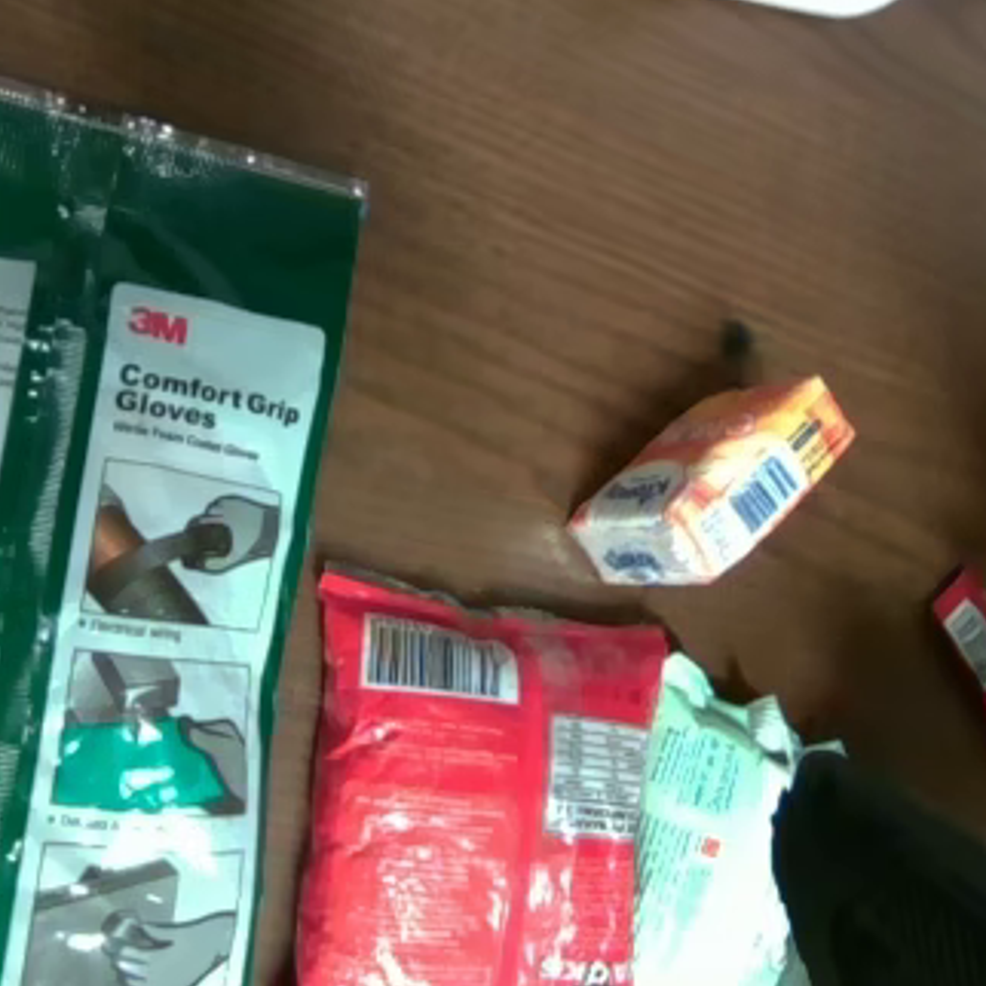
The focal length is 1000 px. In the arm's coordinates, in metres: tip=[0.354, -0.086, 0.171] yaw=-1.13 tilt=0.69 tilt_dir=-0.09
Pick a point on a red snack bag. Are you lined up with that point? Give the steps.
Red snack bag: pixel (463, 907)
Where the gripper would land if it went straight down: (90, 668)
Error right in the picture ≈ 0.094 m
Error up in the picture ≈ -0.061 m
Picture right, in the arm's axes = (cos(yaw), sin(yaw)) = (cos(-1.13), sin(-1.13)) = (0.427, -0.904)
Picture up, in the arm's axes = (-sin(yaw), cos(yaw)) = (0.904, 0.427)
Move = error right × picture right + error up × picture up = 0.094 × (0.427, -0.904) + (-0.061) × (0.904, 0.427) = (-0.015, -0.111) m
Goal = tip + move = (0.354, -0.086) + (-0.015, -0.111) = (0.339, -0.197) m
Distance to move = √((-0.015)² + (-0.111)²) = 0.112 m
Lined up (within 0.02 m)? 0.112 ≥ 0.02, so no
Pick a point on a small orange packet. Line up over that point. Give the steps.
Small orange packet: pixel (730, 466)
Where the gripper would land if it went straight down: (90, 668)
Error right in the picture ≈ 0.168 m
Error up in the picture ≈ 0.056 m
Picture right, in the arm's axes = (cos(yaw), sin(yaw)) = (cos(-1.13), sin(-1.13)) = (0.427, -0.904)
Picture up, in the arm's axes = (-sin(yaw), cos(yaw)) = (0.904, 0.427)
Move = error right × picture right + error up × picture up = 0.168 × (0.427, -0.904) + 0.056 × (0.904, 0.427) = (0.122, -0.128) m
Goal = tip + move = (0.354, -0.086) + (0.122, -0.128) = (0.476, -0.214) m
Distance to move = √(0.122² + (-0.128)²) = 0.177 m
Lined up before moving (within 0.02 m)? 0.177 ≥ 0.02, so no
